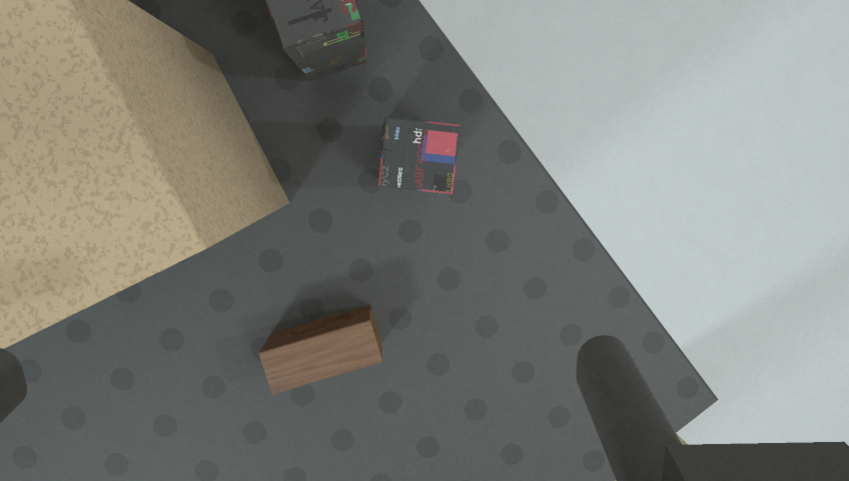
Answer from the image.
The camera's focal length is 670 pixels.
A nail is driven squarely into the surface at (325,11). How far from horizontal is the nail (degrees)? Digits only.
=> 90
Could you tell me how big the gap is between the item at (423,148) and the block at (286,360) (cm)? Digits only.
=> 8
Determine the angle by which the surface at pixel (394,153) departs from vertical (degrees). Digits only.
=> 90
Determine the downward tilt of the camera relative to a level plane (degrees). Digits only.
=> 82
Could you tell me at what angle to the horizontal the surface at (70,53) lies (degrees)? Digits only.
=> 0
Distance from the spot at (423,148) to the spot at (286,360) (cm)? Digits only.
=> 16
